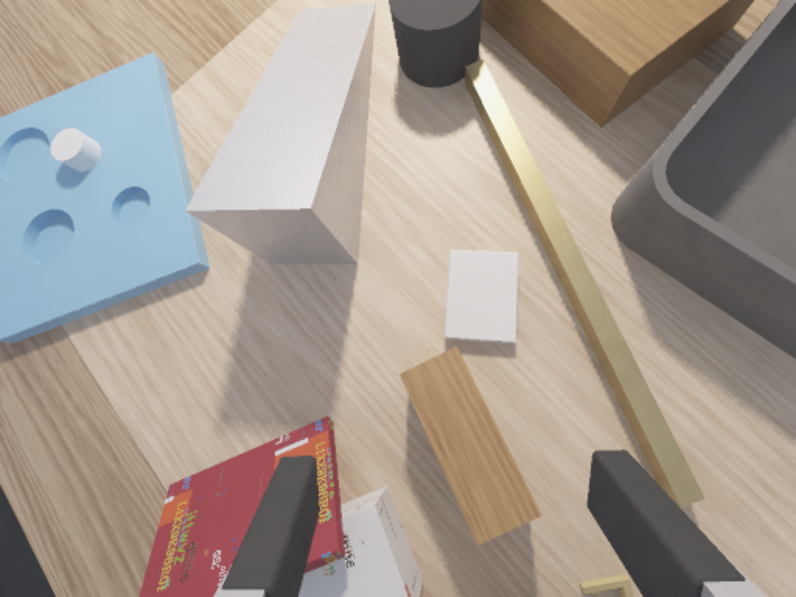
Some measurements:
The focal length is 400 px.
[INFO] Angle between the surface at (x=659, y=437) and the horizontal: 0°
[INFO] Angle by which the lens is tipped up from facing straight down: 14°
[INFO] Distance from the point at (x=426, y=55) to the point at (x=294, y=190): 5 inches
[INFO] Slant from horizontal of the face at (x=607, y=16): 0°
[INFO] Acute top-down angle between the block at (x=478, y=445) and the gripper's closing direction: 66°
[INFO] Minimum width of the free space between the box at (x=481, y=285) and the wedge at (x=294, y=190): 2 inches
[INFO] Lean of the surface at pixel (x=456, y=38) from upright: 0°
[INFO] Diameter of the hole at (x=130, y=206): 1 inch
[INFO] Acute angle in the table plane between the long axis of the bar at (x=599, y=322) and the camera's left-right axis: 70°
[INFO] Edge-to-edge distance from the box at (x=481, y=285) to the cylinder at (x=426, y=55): 5 inches
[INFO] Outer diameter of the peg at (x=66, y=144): 1 inch
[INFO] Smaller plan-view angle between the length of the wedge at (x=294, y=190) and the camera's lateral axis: 87°
